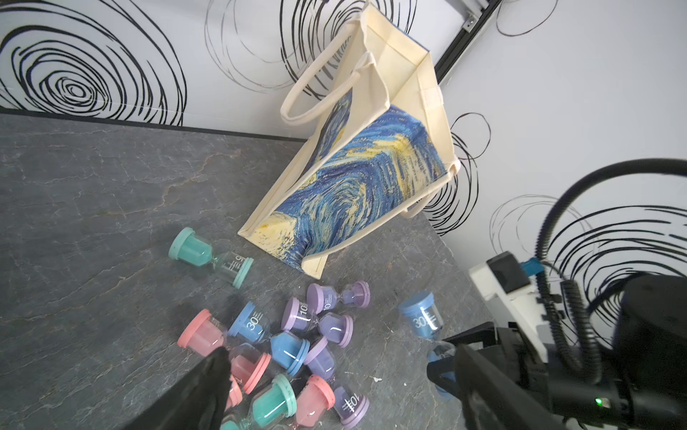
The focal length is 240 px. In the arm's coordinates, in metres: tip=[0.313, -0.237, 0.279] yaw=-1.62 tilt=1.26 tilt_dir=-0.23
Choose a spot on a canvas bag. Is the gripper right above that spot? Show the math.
Canvas bag: pixel (375, 162)
Where the gripper would land: (221, 419)
Error right in the picture: about 0.080 m
Error up in the picture: about 0.239 m
Picture right, in the arm's axes = (cos(yaw), sin(yaw)) = (cos(-1.62), sin(-1.62)) = (-0.049, -0.999)
Picture up, in the arm's axes = (-sin(yaw), cos(yaw)) = (0.999, -0.049)
Move = error right * picture right + error up * picture up = 0.080 * (-0.049, -0.999) + 0.239 * (0.999, -0.049) = (0.235, -0.092) m
Target = tip + move = (0.313, -0.237) + (0.235, -0.092) = (0.548, -0.329) m
Distance to move = sqrt(0.235^2 + (-0.092)^2) = 0.252 m
Lined up (within 0.02 m)? 0.252 >= 0.02, so no
